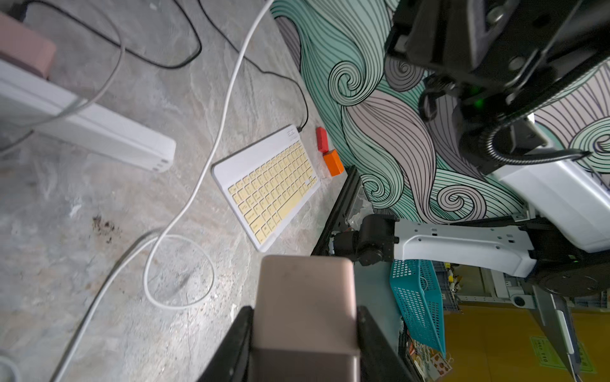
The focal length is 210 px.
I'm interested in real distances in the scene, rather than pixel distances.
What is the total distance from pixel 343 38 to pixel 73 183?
600mm

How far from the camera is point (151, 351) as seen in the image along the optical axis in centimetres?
21.8

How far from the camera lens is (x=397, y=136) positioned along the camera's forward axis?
0.624 meters

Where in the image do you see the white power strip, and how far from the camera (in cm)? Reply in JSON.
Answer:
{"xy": [99, 132], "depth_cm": 18.8}

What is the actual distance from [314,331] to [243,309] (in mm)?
32

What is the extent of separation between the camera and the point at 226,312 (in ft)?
0.935

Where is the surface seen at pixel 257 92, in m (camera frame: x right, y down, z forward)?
(-0.086, -0.187, 0.421)

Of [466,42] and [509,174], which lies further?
[509,174]

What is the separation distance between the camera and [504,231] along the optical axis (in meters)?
0.363

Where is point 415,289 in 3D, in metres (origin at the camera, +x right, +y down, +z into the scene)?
(0.350, 0.272, 0.655)

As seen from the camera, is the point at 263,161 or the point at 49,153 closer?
the point at 49,153

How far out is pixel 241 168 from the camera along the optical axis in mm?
348

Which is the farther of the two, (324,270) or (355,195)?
(355,195)

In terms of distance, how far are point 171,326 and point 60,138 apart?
7.99 inches

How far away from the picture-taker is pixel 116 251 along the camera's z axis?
0.214 metres

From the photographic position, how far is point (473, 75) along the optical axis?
0.144 m

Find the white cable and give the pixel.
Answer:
(228, 92)

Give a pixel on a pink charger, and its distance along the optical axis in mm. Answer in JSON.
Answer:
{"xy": [305, 307], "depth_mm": 82}

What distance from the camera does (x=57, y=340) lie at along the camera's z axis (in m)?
0.175

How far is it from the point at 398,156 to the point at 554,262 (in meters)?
0.399
